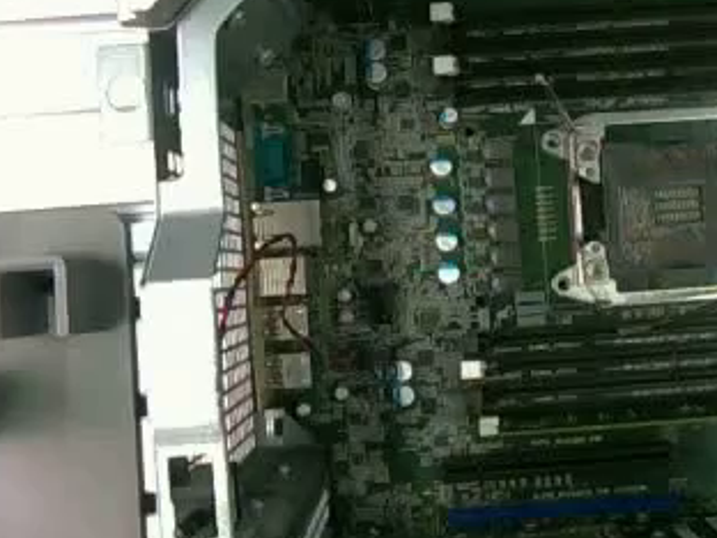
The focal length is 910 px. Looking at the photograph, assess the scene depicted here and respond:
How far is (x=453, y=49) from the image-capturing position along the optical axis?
346mm

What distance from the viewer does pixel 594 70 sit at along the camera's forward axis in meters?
0.350

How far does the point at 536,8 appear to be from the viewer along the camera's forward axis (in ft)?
1.153

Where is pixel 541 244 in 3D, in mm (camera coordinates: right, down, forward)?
(72, -10, 352)

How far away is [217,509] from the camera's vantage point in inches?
8.27

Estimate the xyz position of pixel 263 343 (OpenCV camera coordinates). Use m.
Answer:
(-0.034, 0.027, 0.338)

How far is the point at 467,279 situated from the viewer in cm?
35.5

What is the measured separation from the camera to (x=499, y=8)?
1.156 ft

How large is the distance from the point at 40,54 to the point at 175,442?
0.777ft

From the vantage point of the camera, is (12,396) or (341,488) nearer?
(341,488)

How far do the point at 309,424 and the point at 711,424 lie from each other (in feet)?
0.517

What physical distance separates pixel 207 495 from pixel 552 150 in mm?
204

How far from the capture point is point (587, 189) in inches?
13.74

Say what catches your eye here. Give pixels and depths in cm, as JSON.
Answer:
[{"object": "dark square", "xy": [669, 208], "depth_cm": 34.6}]

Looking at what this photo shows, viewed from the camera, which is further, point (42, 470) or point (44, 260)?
point (42, 470)

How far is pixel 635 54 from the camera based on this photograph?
34.8 centimetres

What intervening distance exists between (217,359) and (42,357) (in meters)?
0.197

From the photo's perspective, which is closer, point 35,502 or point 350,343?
point 350,343
